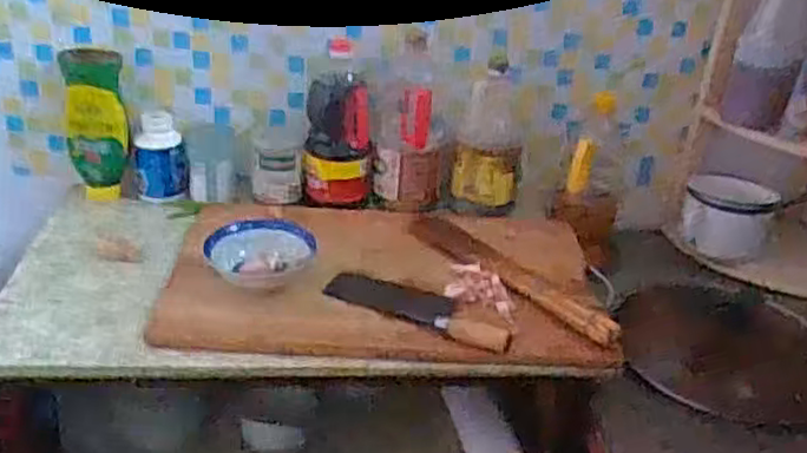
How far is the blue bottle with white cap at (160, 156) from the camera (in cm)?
127.1
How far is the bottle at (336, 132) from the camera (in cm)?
125.1
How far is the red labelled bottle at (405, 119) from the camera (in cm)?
124.9
